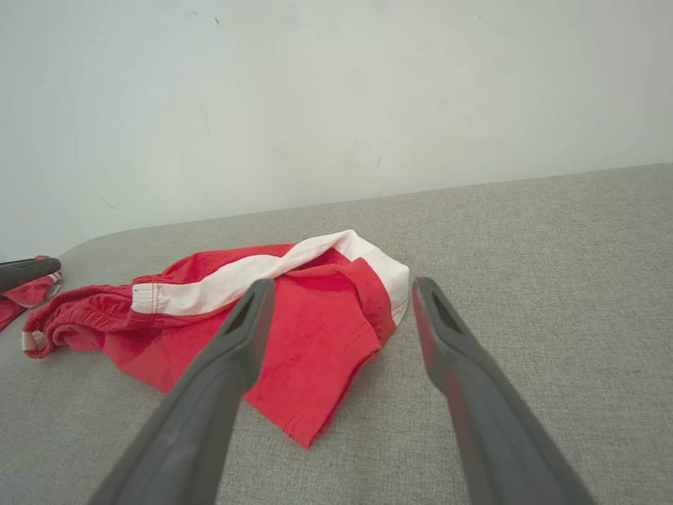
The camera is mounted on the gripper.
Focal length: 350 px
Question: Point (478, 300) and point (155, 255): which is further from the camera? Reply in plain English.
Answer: Measured from the camera, the farther of point (478, 300) and point (155, 255) is point (155, 255).

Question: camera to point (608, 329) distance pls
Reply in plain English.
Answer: Relative to the camera, point (608, 329) sits at a depth of 198 millimeters.

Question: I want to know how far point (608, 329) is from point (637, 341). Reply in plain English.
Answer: The estimated distance from point (637, 341) to point (608, 329) is 15 millimeters.

